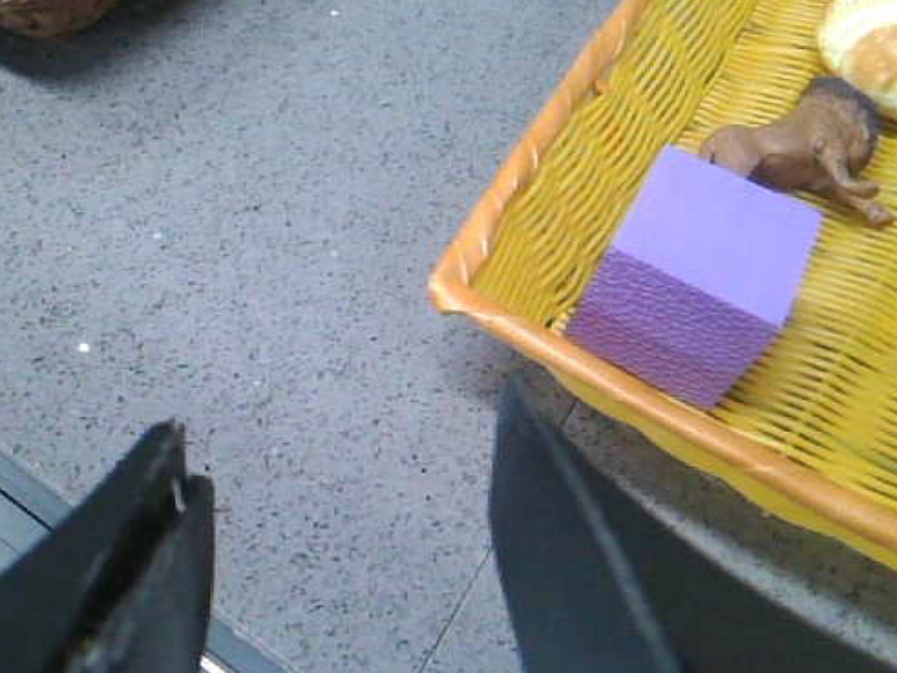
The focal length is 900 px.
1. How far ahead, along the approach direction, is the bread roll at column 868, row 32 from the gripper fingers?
33.1 cm
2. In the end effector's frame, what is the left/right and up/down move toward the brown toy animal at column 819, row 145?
20.5 cm to the right; 3.0 cm down
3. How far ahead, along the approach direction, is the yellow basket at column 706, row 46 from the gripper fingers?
35.6 cm
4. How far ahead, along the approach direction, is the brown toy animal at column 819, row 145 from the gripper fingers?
28.2 cm
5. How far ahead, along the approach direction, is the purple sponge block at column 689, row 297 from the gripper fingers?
17.8 cm
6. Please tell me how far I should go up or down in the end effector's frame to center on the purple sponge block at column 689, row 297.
5.4 cm down
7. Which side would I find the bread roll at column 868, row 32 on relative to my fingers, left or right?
right
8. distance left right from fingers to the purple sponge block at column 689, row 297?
11.6 cm to the right
